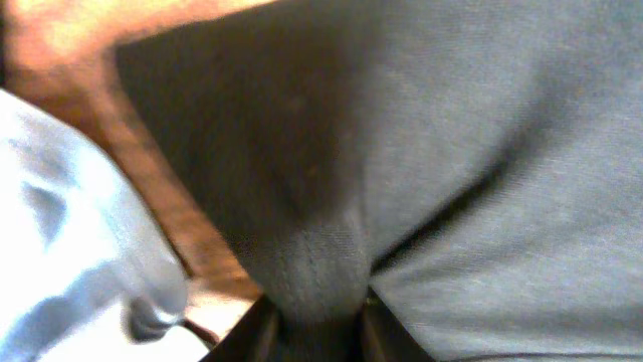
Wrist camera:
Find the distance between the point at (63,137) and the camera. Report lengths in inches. 2.8 in
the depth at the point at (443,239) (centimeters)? 9.6 cm
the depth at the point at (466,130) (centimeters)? 8.8 cm
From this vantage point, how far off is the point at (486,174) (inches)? 3.6 in
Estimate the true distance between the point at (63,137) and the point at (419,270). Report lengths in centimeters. 9.7 cm
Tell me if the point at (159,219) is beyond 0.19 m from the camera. nope
